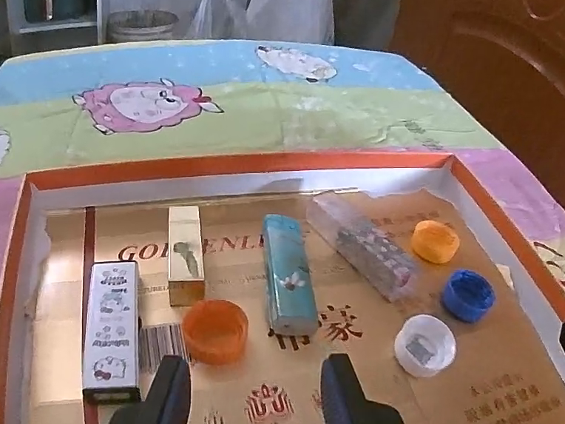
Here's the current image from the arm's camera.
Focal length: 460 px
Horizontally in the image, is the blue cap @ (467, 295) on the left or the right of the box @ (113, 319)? right
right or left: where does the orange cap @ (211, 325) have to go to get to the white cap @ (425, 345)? right
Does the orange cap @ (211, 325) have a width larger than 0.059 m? no
